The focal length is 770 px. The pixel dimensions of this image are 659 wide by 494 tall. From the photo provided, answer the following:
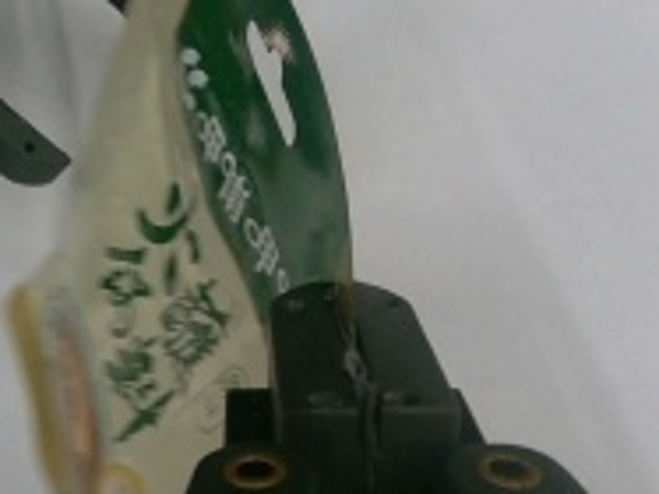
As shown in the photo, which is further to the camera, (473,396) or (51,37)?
(51,37)

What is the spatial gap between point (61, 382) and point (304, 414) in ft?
0.594

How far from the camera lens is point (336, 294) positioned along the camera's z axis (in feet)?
0.391

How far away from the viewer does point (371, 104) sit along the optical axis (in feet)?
1.013

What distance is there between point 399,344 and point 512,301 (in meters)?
0.187

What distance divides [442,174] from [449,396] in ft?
0.716

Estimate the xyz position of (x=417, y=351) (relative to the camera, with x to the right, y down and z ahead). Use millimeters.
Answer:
(11, 13, 95)

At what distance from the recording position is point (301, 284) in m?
0.126

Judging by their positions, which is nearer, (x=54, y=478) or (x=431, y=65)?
(x=54, y=478)

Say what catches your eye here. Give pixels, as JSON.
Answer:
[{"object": "pouch", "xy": [230, 217]}]

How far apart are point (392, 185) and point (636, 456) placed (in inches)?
4.94

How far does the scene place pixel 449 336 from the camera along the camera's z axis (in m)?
0.266

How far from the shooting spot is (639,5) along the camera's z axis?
342mm

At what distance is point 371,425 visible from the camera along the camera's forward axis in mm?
81

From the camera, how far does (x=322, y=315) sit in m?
0.108

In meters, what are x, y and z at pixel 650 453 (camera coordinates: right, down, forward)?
(0.104, 0.068, 0.254)

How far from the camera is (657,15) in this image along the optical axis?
34.0 centimetres

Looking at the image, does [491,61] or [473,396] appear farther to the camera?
[491,61]
